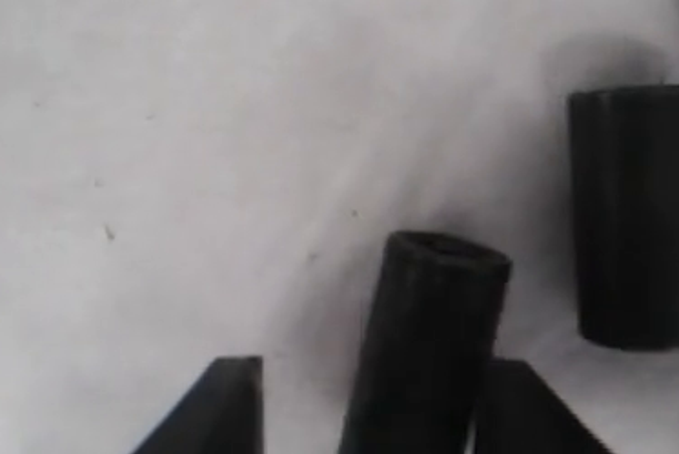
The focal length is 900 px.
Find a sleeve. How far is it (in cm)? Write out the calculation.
Location: (421, 361)
Endpoints: (358, 350), (482, 381)
Apparent size = √((482 − 358)² + (381 − 350)²) = 128 px
Actual size ≈ 1.6 cm
Depth = focal length × actual size / apparent size = 900 × 1.6 / 128 = 11.2 cm
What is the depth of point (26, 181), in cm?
13.1
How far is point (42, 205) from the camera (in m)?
0.131
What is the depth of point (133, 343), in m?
0.132
